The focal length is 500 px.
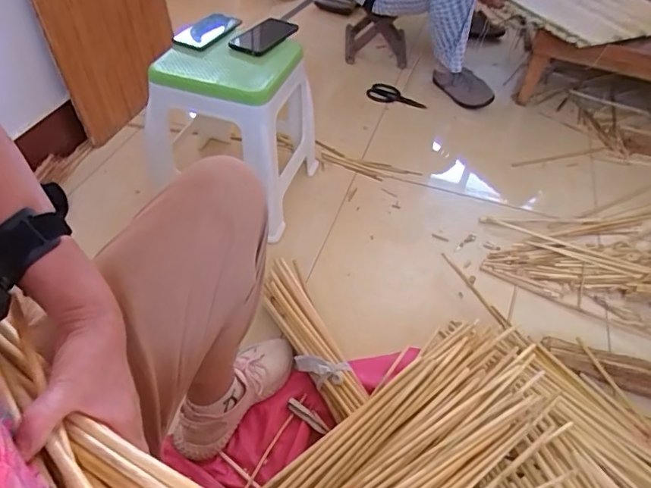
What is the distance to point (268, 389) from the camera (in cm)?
82.6

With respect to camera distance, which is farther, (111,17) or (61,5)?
(111,17)

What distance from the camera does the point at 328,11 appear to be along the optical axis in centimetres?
215.4

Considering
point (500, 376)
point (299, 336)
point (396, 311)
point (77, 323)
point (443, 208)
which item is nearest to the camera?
point (77, 323)

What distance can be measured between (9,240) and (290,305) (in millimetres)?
559

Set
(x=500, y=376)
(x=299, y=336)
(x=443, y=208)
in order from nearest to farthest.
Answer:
1. (x=500, y=376)
2. (x=299, y=336)
3. (x=443, y=208)

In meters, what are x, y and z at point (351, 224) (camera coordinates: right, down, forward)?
(0.062, -0.046, 1.189)

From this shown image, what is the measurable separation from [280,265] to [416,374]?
1.069ft

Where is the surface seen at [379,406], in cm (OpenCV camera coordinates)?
(8.0, 24.1, 74.4)

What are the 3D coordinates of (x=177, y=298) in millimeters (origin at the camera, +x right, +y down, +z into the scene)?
(-140, 52, 476)

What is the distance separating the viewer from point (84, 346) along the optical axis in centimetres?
36.6

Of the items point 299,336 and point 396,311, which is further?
point 396,311

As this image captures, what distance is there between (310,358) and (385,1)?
1.21 m

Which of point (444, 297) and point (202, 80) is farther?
point (444, 297)

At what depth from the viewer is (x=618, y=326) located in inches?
39.71

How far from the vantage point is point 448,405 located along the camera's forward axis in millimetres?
739

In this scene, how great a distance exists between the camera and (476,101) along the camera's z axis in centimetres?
159.1

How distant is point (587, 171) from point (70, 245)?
1.37 meters

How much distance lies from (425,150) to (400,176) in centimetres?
47.6

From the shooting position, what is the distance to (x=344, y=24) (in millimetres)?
2021

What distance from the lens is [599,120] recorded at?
155.5cm

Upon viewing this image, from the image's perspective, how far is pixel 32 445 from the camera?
1.026 ft

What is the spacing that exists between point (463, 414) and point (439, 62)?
3.906 ft
